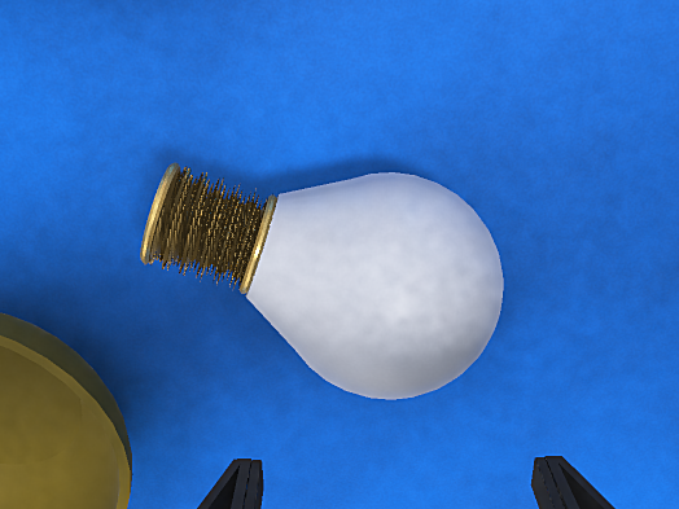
**Question:** Give me the range from the camera to the bulb @ (346, 272).
**Answer:** ~14.9 cm

**Question:** Looking from the camera, how much further away is the bowl @ (16, 451) than point (290, 327)?
**Answer:** ~6.8 cm

**Question:** What's the distance from my viewpoint to point (132, 60)?
**Answer:** ~17.8 cm

